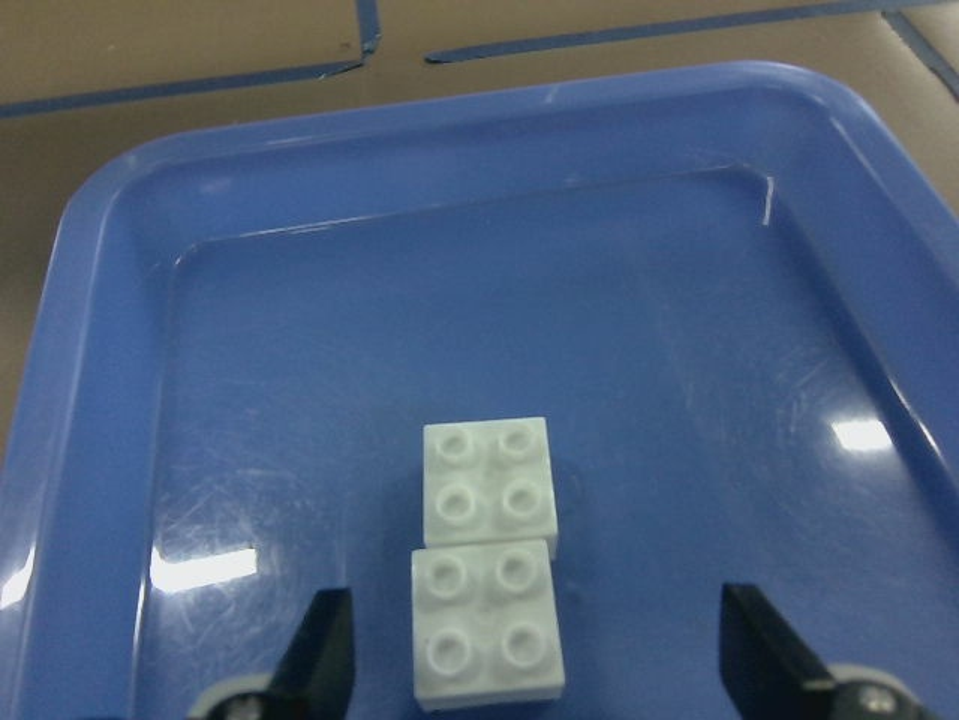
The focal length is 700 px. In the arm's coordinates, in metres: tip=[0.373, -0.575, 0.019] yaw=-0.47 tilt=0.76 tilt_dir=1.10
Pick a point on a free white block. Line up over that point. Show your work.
Free white block: at (487, 648)
Spot straight below the gripper: (533, 611)
Error right in the picture: about -0.011 m
Error up in the picture: about -0.009 m
Picture right, in the arm's axes = (cos(yaw), sin(yaw)) = (cos(-0.47), sin(-0.47)) = (0.892, -0.453)
Picture up, in the arm's axes = (-sin(yaw), cos(yaw)) = (0.453, 0.892)
Move = error right * picture right + error up * picture up = -0.011 * (0.892, -0.453) + (-0.009) * (0.453, 0.892) = (-0.014, -0.003) m
Goal = tip + move = (0.373, -0.575) + (-0.014, -0.003) = (0.359, -0.578) m
Length of the move = sqrt((-0.014)^2 + (-0.003)^2) = 0.014 m
Lined up to begin with (within 0.02 m)? 0.014 < 0.02, so yes
